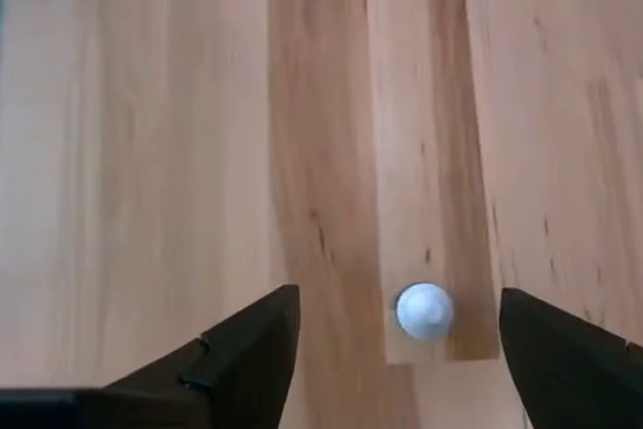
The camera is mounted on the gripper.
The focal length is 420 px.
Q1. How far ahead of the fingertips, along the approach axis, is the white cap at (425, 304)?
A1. about 1.4 cm

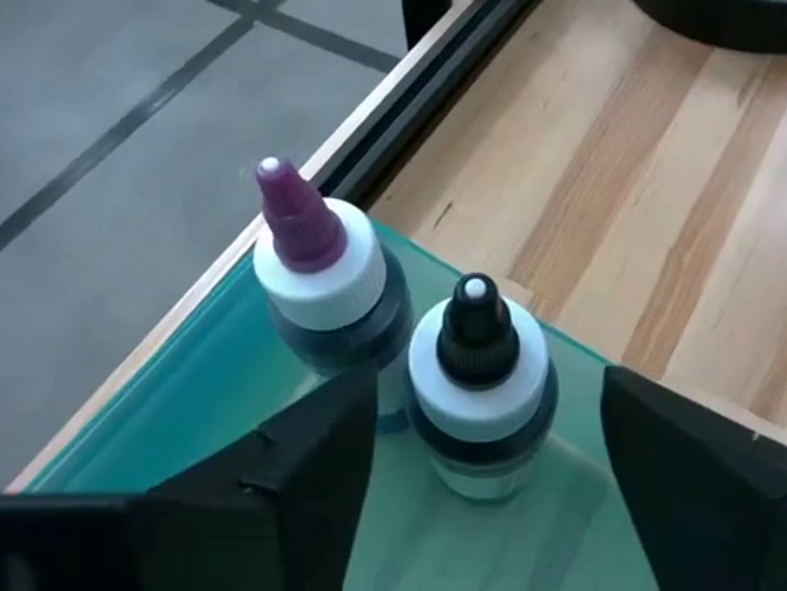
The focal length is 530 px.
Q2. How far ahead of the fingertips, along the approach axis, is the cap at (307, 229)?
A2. about 1.2 cm

